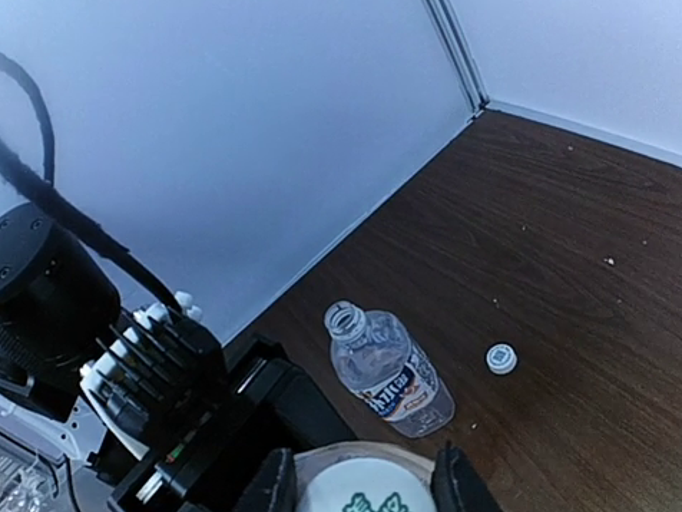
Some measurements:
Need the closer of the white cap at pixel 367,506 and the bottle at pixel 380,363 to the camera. Closer: the white cap
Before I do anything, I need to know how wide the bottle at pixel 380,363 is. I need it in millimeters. It's about 67 mm across.
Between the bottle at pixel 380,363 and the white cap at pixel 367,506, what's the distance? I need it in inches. 12.1 in
